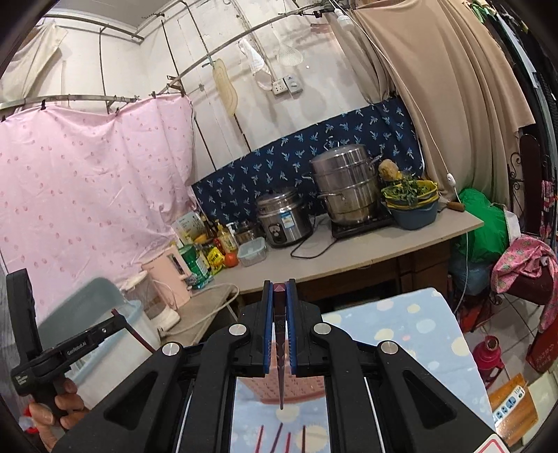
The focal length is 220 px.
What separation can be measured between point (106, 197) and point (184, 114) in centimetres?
80.6

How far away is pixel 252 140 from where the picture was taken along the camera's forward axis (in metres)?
1.294

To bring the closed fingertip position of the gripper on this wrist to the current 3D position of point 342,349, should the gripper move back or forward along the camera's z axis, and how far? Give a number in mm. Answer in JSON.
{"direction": "back", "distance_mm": 65}

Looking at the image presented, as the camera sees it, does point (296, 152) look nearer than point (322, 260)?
No

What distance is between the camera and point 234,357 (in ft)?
0.218

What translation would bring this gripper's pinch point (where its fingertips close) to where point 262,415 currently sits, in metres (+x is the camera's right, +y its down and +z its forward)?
(-0.039, 0.351, 0.210)

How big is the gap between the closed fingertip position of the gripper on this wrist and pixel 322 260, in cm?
72.5

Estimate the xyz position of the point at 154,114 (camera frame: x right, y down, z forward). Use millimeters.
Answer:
(-771, -732, 1006)

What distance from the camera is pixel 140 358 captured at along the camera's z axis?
45.2 centimetres

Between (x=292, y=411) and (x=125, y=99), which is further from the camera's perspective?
(x=125, y=99)

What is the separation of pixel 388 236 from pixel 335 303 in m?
0.507

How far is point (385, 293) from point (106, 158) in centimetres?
161.7

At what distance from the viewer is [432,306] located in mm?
423

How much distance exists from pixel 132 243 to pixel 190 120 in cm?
92.5

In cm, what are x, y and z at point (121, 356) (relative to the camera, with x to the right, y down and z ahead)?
(-43.1, 33.4, 39.5)

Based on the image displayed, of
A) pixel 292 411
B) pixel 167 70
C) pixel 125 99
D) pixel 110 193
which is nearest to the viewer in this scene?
pixel 292 411

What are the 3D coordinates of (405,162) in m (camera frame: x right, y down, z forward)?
(0.660, -0.380, 0.966)

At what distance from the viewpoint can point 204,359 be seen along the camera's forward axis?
0.059 metres

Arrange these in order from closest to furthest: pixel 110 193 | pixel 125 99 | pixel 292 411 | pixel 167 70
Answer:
pixel 292 411
pixel 110 193
pixel 125 99
pixel 167 70

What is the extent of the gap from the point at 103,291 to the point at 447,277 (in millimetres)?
1462

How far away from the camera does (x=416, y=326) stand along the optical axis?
0.398 m

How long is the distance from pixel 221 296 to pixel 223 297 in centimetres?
1.5

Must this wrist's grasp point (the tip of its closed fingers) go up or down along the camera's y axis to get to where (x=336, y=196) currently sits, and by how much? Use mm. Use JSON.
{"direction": "up", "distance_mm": 191}

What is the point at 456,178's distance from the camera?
2.872ft

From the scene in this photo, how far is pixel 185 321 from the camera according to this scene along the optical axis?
0.704m

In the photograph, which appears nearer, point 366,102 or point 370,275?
point 370,275

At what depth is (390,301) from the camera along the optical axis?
0.514 metres
